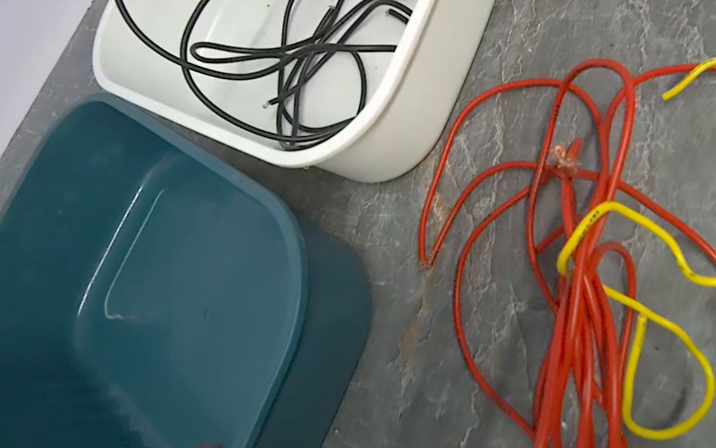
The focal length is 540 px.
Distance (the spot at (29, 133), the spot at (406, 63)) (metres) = 0.448
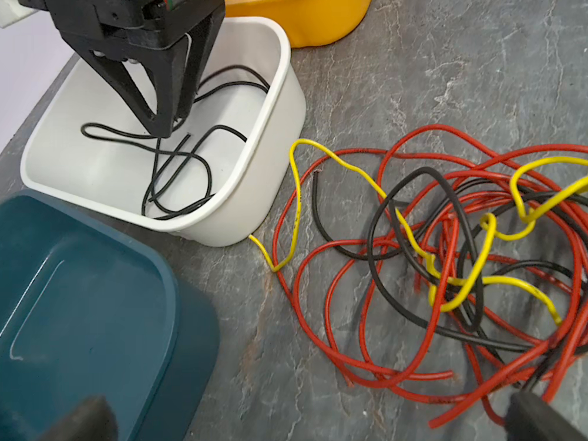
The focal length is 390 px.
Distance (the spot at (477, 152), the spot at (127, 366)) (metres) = 0.279
